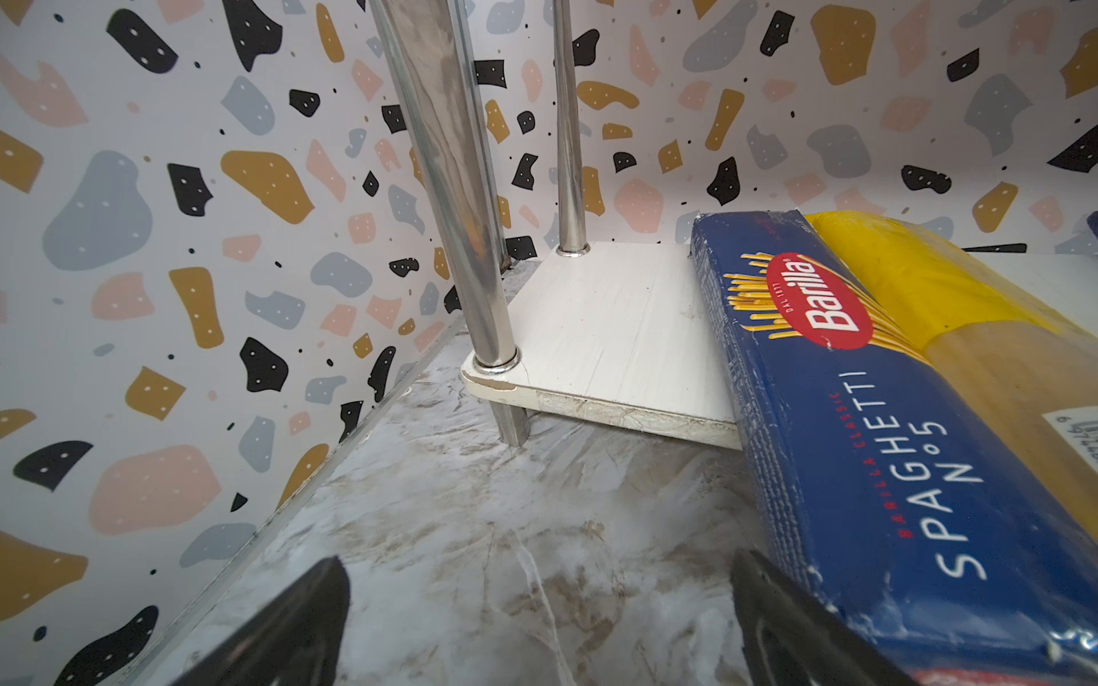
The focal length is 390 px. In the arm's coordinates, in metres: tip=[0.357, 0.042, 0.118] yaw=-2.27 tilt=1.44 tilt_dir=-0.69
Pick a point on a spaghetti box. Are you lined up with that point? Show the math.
Spaghetti box: pixel (891, 445)
Spot straight below the gripper: below the image
Offset right in the image ~ 0.107 m
Offset up in the image ~ 0.031 m
Image right, in the arm's axes = (cos(yaw), sin(yaw)) = (cos(-2.27), sin(-2.27)) = (-0.644, -0.765)
Image up, in the arm's axes = (-sin(yaw), cos(yaw)) = (0.765, -0.644)
Move = offset right * image right + offset up * image up = 0.107 * (-0.644, -0.765) + 0.031 * (0.765, -0.644) = (-0.045, -0.102) m
Target = tip + move = (0.357, 0.042) + (-0.045, -0.102) = (0.312, -0.060) m
Distance to move = sqrt((-0.045)**2 + (-0.102)**2) = 0.111 m
Lined up (within 0.02 m)? 0.111 >= 0.02, so no
